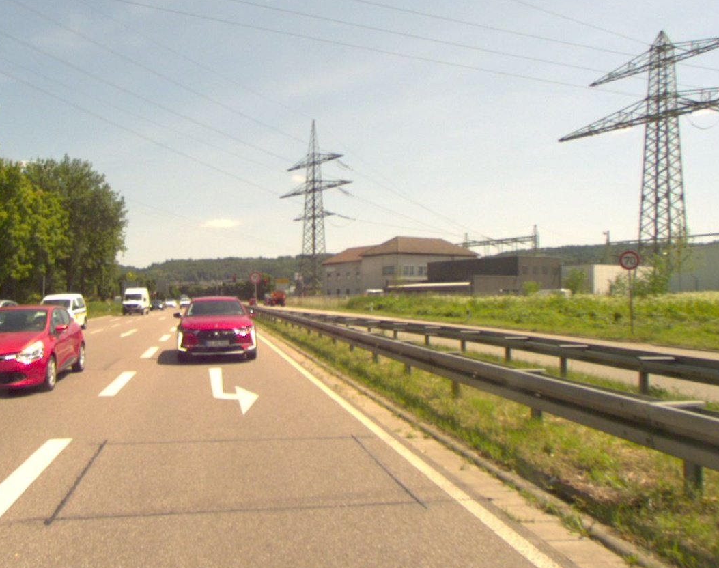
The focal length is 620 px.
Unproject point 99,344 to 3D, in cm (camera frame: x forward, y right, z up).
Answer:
(1984, -907, -207)

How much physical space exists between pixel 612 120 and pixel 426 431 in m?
64.0

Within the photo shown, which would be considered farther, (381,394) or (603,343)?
(603,343)

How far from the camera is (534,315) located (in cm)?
3648

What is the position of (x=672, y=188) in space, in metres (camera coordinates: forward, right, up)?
(60.21, 24.27, 7.79)

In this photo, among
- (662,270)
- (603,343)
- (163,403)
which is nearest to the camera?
(163,403)

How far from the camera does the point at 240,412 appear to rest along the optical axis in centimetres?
851

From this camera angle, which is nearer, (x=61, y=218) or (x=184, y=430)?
(x=184, y=430)

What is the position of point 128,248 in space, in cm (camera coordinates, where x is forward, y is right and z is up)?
(6912, -2787, 424)

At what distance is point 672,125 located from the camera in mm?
60565

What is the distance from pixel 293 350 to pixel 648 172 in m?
52.2

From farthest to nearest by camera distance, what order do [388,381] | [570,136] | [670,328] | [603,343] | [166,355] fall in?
[570,136]
[670,328]
[603,343]
[166,355]
[388,381]

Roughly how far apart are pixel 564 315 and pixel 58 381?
3091 cm

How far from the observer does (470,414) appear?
8.06 meters

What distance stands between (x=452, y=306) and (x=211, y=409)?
38.3m

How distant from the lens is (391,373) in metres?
11.3

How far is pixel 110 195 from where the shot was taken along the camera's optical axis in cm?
5237

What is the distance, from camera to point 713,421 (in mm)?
8247

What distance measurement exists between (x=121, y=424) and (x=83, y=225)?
5262 centimetres

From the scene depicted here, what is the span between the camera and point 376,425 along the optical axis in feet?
25.7

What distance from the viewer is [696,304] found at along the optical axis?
103 ft

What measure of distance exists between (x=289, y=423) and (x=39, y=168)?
47544 millimetres

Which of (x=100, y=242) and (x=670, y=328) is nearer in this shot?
(x=670, y=328)
